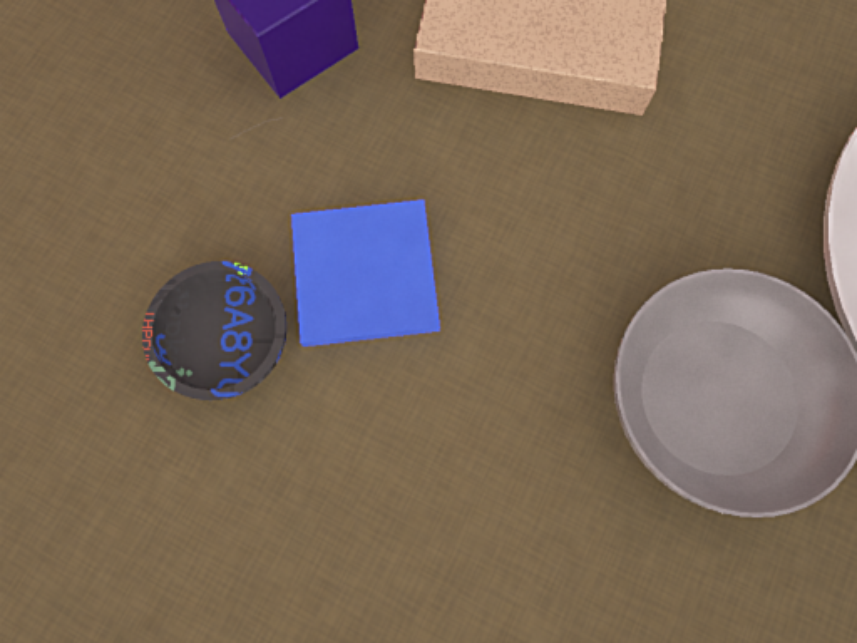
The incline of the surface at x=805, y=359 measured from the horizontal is 38°.
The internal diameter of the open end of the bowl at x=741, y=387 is 3.7 in.
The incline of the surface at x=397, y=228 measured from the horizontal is 0°.
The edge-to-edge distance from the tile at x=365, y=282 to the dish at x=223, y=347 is 0.2 in.
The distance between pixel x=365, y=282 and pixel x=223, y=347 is 2.6 in.
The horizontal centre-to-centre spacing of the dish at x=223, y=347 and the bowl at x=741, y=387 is 8.2 in.
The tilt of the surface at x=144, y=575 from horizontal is 0°.
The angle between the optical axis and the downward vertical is 15°.
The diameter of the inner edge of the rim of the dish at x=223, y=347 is 2.0 in.
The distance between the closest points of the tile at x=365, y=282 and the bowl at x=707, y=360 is 2.8 in.
